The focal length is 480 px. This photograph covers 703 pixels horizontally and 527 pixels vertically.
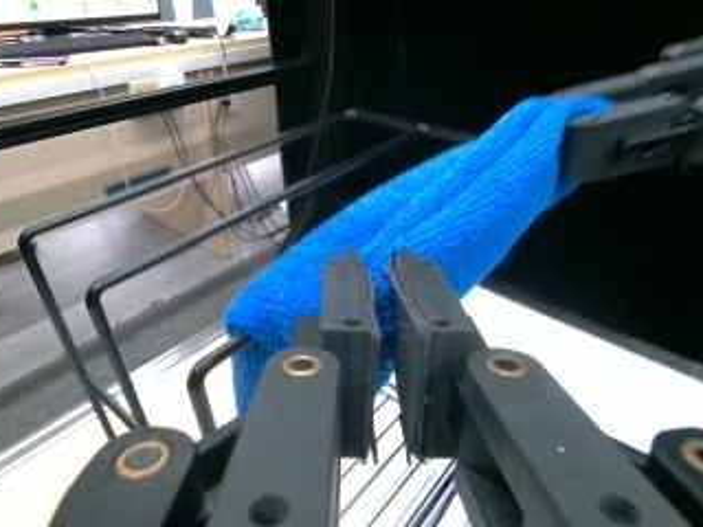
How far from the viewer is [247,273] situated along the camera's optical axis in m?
1.691

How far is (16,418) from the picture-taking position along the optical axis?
44.85 inches

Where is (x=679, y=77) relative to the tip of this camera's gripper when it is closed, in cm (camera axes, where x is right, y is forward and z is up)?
(12.2, 7.4, 7.9)

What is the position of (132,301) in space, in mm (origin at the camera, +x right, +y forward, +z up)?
(-721, 1534, -127)

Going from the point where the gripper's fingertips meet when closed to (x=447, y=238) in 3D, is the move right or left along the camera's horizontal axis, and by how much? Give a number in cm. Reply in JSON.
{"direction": "right", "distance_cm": 2.5}

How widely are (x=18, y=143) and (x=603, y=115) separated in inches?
37.89

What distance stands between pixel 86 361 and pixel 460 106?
1261 mm

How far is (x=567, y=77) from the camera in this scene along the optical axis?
1116 mm

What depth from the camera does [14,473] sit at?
15.14 inches

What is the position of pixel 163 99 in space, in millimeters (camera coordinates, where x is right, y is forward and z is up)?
(-406, 1007, 354)

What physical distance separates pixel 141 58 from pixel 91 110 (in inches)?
17.74

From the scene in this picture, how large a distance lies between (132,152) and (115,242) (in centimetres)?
61.1

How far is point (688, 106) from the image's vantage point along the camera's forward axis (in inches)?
6.75

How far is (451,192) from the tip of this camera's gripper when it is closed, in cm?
6.0

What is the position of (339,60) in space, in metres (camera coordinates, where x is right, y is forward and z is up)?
(-0.036, 1.347, 0.575)

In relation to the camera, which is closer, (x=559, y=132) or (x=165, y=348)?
(x=559, y=132)

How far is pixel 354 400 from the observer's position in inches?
3.11

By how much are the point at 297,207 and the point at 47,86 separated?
2.683 ft

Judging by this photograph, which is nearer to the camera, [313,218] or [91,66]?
[91,66]

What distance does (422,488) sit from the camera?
36.9 centimetres

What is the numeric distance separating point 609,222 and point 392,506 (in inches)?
42.46

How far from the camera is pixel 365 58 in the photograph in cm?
140.4

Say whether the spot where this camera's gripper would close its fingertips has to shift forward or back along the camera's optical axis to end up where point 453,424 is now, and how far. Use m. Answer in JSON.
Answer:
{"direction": "back", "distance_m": 0.035}

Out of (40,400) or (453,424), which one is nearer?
(453,424)

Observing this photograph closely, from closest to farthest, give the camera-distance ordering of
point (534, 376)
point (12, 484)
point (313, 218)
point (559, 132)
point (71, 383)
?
point (534, 376) < point (559, 132) < point (12, 484) < point (71, 383) < point (313, 218)

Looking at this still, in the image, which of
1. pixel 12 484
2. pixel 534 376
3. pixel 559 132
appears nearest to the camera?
pixel 534 376

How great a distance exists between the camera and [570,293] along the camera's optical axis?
1360mm
